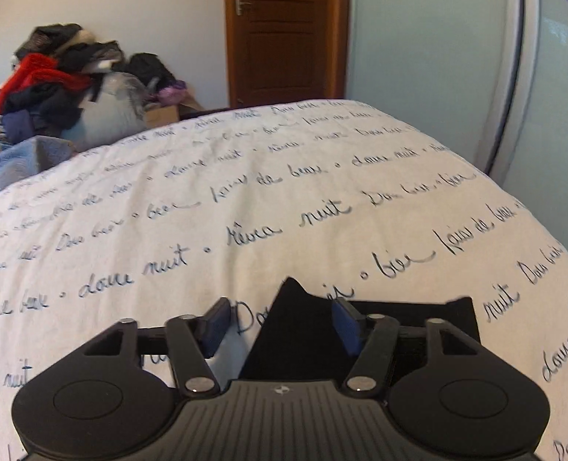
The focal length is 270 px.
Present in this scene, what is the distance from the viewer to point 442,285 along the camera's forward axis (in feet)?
0.541

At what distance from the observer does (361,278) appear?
175 mm

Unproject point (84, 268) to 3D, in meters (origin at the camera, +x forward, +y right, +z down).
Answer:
(0.184, -0.165, 0.031)

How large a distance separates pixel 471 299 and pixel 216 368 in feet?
0.530

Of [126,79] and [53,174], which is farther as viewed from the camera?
[126,79]

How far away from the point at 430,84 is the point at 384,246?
2.396 ft

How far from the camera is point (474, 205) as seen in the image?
22.7 cm

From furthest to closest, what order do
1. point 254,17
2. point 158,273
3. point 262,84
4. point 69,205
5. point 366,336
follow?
point 262,84
point 254,17
point 69,205
point 158,273
point 366,336

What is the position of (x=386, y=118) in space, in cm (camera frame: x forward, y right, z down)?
(39.4, 16.4, -17.9)

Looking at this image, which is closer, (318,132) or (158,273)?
(158,273)

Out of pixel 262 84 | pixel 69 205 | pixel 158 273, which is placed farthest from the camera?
pixel 262 84

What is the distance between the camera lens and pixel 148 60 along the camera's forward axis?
1.477 metres

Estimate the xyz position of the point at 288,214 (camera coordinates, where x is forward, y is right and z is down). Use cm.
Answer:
(22.4, 0.4, -1.3)

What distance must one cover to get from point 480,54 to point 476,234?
59.9cm

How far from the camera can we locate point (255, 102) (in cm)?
201.8

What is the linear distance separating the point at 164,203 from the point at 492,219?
1.034 feet

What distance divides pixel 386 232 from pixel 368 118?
0.845 ft

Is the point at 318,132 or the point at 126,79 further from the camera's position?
the point at 126,79

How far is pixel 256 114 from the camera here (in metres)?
0.401

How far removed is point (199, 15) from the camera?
1.476 metres

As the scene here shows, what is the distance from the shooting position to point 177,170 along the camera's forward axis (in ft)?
0.932

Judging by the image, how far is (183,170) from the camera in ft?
0.926

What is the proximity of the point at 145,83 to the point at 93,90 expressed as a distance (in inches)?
13.97
